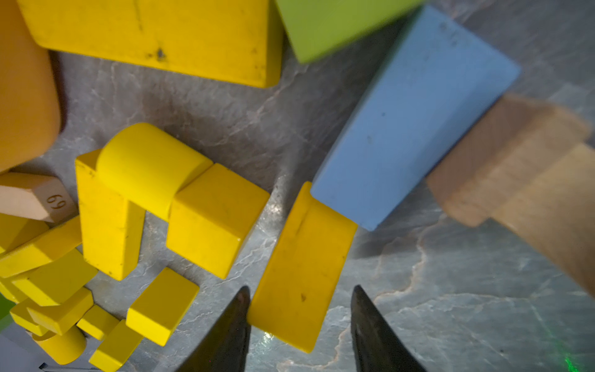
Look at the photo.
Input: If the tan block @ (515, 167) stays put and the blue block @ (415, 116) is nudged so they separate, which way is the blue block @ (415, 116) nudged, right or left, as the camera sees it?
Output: left
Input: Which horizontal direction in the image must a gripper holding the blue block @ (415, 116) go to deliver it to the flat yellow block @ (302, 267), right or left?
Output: left
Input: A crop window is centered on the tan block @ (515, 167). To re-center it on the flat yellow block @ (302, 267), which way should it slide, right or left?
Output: left
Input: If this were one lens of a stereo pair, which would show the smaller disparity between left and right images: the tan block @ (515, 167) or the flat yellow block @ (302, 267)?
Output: the flat yellow block
